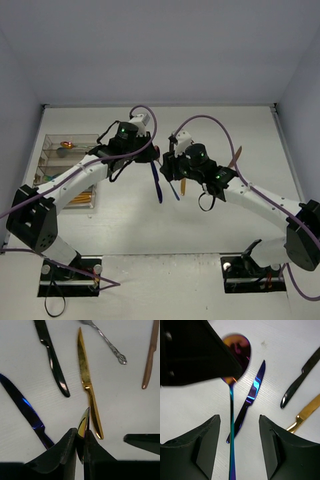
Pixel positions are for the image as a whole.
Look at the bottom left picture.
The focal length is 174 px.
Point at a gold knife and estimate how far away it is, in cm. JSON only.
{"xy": [88, 379], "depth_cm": 32.7}
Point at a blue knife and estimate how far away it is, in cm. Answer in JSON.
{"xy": [20, 402], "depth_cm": 27.3}
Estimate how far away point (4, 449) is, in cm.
26.3
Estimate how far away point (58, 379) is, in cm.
29.8
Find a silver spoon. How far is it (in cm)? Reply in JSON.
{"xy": [99, 332], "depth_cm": 33.8}
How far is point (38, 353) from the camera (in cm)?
28.6
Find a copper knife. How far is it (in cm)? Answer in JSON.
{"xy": [150, 347], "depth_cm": 40.4}
